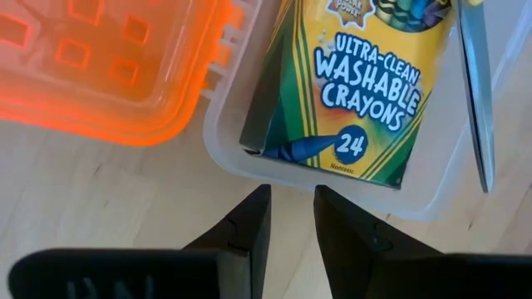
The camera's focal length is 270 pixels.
Query: Give the orange lid's location relative to the fingertip point as (x, y, z) in inches; axes follow the camera with x right, y down, z forward.
Result: (-2.9, -2.2, -0.2)
